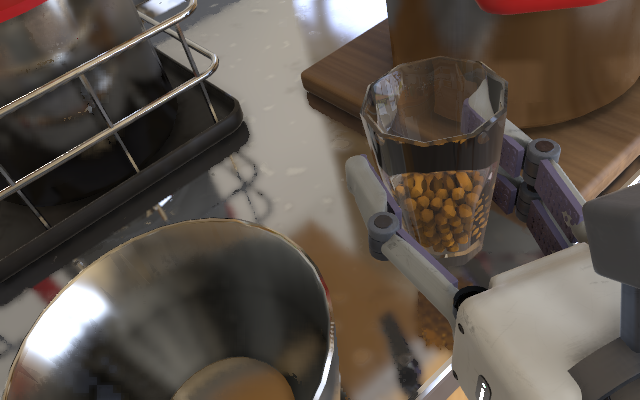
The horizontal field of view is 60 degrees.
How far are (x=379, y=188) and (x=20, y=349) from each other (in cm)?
18.0

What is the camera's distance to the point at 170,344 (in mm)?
309

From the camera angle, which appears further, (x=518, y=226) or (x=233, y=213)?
(x=233, y=213)

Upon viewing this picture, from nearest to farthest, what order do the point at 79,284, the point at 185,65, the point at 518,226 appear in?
the point at 79,284 → the point at 518,226 → the point at 185,65

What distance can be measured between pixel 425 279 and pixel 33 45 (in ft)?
0.96

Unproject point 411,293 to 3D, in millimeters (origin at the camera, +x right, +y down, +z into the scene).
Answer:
(54, 55, 326)

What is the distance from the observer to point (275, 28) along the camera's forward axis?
0.59 metres

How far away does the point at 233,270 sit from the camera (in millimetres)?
300

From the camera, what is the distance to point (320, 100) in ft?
1.58

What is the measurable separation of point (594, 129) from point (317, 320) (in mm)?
230

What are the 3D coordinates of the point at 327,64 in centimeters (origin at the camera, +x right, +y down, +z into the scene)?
(0.7, -11.9, 48.3)

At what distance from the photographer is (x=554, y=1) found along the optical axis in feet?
0.87

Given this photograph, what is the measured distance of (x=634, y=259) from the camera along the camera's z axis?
14.8 cm

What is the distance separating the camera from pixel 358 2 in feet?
1.95

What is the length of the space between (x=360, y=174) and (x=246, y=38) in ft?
1.18

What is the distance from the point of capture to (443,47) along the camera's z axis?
1.152ft

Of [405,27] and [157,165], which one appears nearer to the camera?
[405,27]

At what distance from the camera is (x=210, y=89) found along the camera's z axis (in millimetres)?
506

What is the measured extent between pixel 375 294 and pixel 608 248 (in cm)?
18.6

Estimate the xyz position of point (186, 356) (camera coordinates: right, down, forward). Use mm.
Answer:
(-76, 89, 312)

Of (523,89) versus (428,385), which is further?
(523,89)

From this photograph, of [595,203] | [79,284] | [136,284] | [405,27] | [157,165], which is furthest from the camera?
[157,165]

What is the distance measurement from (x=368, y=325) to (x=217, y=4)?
0.48 m
